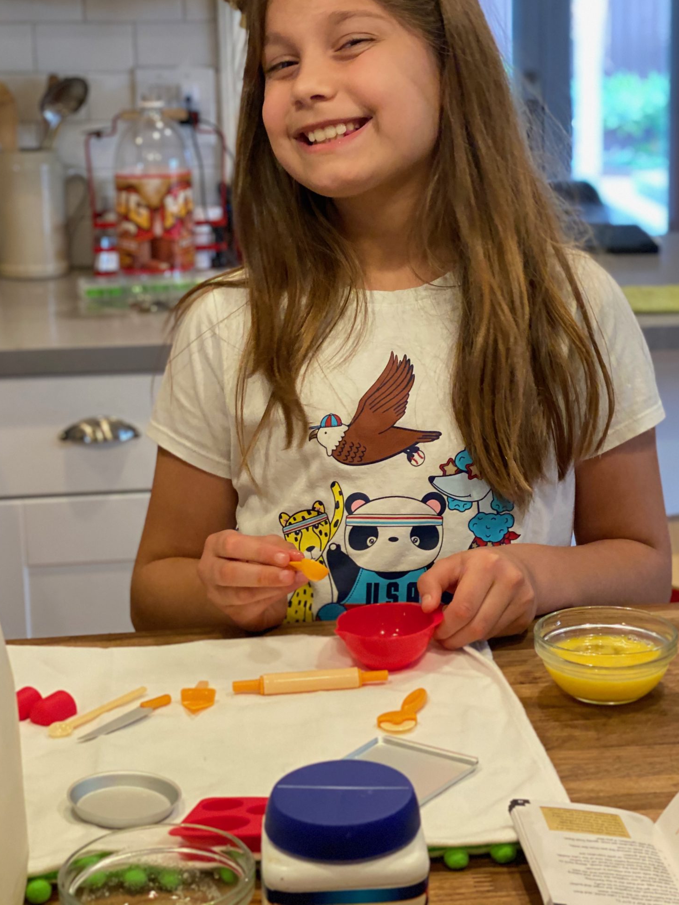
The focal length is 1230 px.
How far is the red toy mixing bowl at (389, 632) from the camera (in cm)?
89.6
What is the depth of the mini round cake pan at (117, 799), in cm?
70.3
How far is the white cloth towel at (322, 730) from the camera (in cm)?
78.3
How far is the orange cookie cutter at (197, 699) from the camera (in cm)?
82.0
